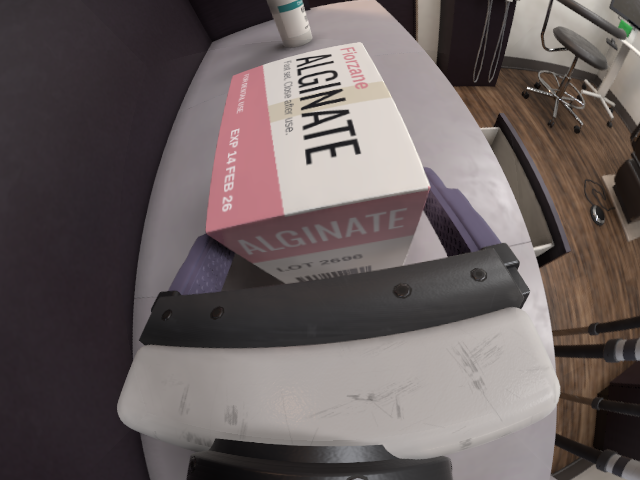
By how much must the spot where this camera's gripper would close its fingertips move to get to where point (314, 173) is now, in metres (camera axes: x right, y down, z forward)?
(-0.004, -0.001, -0.055)

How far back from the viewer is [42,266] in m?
0.161

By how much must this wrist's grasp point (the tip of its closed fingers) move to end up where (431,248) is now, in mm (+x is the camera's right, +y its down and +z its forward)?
(111, 33, 92)

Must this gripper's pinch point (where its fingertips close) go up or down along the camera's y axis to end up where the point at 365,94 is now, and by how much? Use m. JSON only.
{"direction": "up", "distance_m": 0.045}

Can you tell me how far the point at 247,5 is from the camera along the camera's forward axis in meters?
0.503

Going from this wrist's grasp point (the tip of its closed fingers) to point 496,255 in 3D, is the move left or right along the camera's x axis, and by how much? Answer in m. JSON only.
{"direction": "right", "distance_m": 0.046}

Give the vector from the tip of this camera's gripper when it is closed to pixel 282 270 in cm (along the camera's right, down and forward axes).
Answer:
(-2.5, 4.3, 0.5)

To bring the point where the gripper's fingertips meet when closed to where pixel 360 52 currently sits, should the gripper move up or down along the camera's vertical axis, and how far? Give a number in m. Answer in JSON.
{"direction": "up", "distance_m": 0.088}

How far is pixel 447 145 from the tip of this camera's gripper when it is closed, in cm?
22.7

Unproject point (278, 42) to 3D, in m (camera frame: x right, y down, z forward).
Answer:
(-0.099, -0.470, 0.476)

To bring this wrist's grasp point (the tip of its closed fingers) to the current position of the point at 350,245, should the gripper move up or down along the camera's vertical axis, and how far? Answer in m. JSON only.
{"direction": "down", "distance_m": 0.027}

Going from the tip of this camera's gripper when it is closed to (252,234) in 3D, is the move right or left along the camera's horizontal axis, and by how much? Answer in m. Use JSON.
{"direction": "left", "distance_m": 0.030}

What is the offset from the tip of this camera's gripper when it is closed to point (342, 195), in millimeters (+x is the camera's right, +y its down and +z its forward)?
(6, 8, -61)

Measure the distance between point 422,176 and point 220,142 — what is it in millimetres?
96

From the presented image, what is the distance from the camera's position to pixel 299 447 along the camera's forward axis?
1.25 inches

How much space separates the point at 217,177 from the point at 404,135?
0.083 meters

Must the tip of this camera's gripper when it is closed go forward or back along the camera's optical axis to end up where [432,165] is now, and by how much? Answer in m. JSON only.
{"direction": "forward", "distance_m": 0.125}

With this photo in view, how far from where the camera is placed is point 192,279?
0.103m

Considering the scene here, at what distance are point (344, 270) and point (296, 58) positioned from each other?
14.5 cm

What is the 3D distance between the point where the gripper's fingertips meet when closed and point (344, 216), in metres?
0.056
